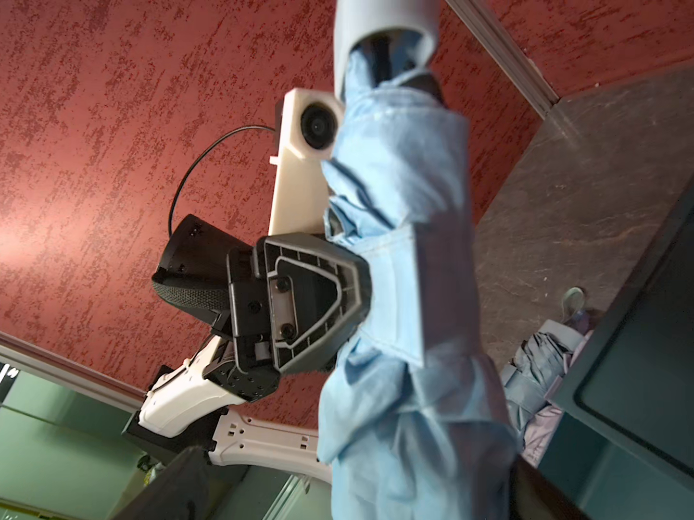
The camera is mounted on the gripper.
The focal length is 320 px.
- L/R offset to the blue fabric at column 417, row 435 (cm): 1.7 to the right
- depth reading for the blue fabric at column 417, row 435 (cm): 7.8
